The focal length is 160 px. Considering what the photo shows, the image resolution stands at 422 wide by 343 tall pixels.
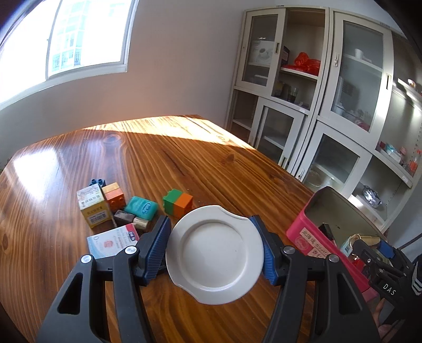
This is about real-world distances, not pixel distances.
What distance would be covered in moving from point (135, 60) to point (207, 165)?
103.9cm

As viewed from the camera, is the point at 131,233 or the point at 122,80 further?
the point at 122,80

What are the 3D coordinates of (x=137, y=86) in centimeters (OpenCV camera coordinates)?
(-51.7, -65.1, 96.7)

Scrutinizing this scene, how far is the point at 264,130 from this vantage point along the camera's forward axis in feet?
4.159

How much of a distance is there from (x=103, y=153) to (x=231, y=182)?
1.172 ft

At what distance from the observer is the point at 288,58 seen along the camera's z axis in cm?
111.4

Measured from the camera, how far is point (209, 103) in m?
1.365

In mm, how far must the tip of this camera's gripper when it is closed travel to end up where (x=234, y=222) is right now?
41

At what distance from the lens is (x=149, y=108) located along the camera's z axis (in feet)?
3.650

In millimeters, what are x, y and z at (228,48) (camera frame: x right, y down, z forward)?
(178, -1150, 1123)

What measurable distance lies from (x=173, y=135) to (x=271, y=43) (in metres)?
1.257

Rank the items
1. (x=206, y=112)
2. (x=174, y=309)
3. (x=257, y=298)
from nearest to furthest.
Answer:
(x=174, y=309) → (x=257, y=298) → (x=206, y=112)

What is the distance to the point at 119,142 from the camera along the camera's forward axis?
449 millimetres

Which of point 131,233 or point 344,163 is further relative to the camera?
point 344,163

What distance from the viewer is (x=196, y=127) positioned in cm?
63.8

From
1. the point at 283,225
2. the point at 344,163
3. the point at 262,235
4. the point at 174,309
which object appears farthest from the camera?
the point at 344,163

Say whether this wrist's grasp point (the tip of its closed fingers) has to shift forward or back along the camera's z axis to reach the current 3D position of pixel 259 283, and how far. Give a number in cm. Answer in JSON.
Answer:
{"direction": "forward", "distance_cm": 5.2}

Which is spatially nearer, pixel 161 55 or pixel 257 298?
pixel 257 298

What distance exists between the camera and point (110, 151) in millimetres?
400

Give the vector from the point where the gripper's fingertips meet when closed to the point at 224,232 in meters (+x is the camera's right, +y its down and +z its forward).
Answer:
(0.010, -0.001, -0.036)

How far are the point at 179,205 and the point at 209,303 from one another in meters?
0.179

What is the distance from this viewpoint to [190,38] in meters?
0.926

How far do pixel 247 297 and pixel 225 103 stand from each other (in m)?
1.552

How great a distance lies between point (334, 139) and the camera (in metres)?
0.761

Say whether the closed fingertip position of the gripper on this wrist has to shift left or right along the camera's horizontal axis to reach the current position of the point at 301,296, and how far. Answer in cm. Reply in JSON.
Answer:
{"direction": "right", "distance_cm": 3.5}

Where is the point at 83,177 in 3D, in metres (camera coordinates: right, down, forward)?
(-0.291, 0.004, 0.295)

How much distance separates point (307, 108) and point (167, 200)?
3.663 feet
